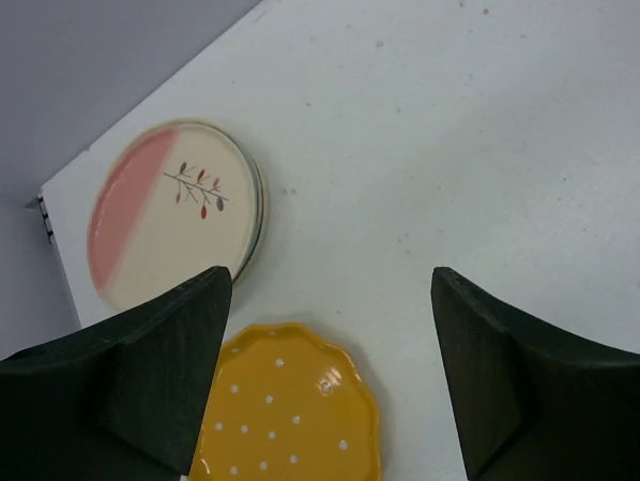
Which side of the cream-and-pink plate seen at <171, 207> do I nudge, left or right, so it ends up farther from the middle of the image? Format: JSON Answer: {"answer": "right"}
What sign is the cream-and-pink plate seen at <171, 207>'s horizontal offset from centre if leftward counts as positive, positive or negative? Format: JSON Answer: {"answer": "positive"}
